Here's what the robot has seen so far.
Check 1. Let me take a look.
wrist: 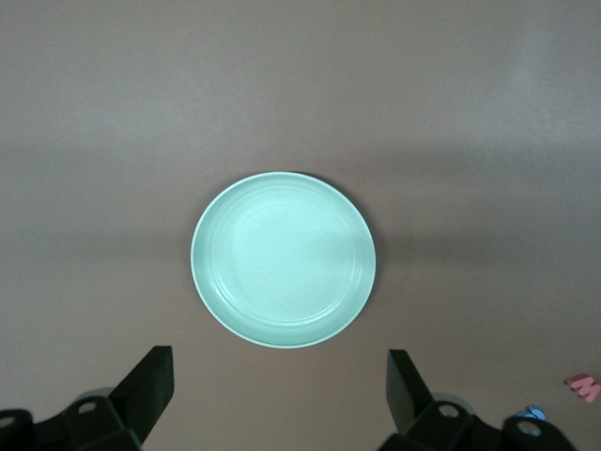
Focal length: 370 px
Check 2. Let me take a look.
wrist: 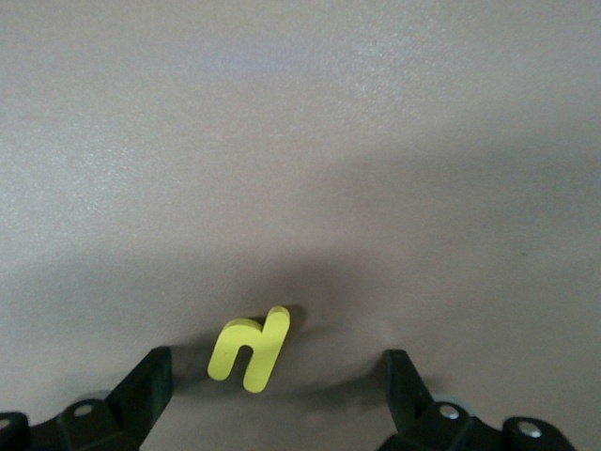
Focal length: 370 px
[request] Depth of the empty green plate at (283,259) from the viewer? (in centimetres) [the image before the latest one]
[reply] 41.1 centimeters
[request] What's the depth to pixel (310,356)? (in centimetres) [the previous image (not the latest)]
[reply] 44.7 centimeters
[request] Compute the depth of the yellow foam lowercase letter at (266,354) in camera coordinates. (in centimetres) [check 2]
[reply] 13.2 centimeters
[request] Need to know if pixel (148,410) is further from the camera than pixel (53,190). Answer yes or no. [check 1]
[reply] no
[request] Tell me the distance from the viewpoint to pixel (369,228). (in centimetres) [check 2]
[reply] 13.4 centimeters
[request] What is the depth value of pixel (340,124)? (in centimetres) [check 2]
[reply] 12.9 centimeters
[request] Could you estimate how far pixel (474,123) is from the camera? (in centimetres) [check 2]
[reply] 12.9 centimeters
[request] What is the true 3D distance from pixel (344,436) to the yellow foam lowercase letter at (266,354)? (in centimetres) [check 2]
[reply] 5.0 centimeters
